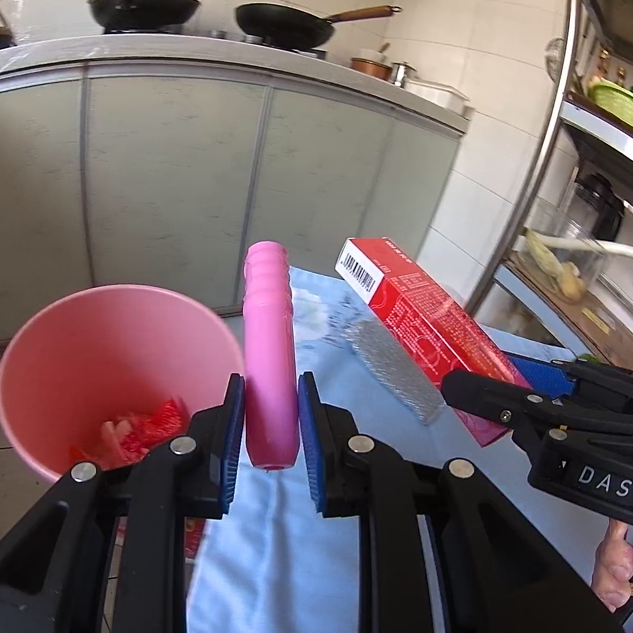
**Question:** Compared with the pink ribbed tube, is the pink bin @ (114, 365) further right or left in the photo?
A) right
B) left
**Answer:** B) left

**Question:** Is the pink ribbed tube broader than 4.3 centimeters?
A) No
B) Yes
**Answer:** A) No

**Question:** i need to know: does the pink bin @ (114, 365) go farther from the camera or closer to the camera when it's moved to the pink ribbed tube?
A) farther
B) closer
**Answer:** B) closer

